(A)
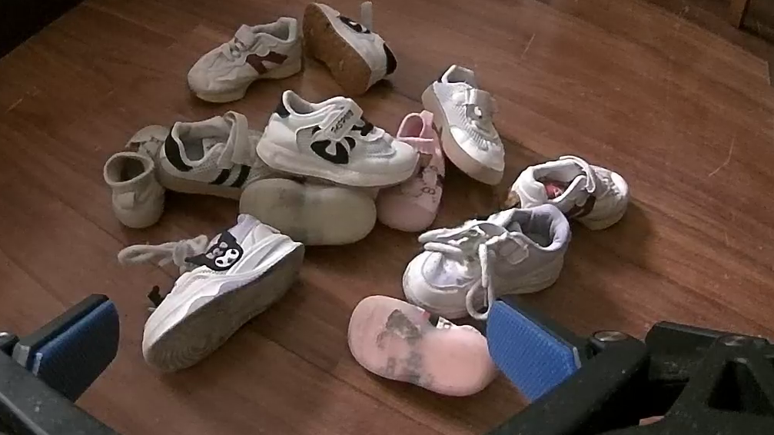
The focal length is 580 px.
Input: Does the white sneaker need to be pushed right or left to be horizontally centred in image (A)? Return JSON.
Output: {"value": "right"}
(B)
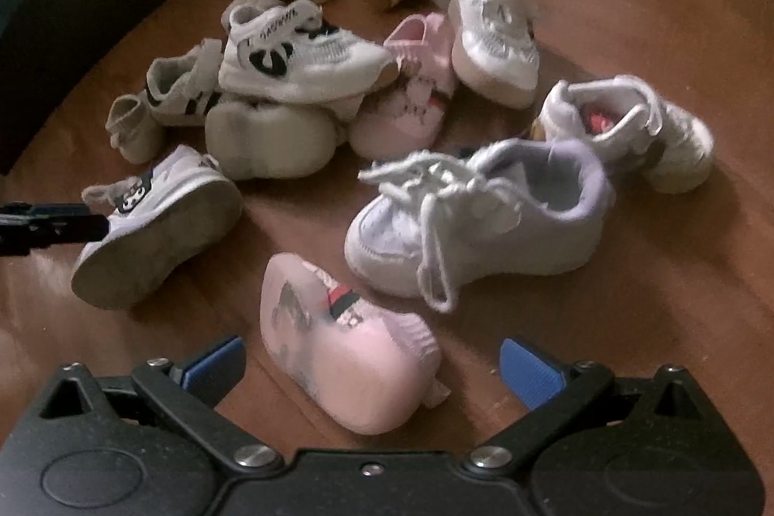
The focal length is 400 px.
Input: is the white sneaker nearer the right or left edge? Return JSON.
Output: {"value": "right"}
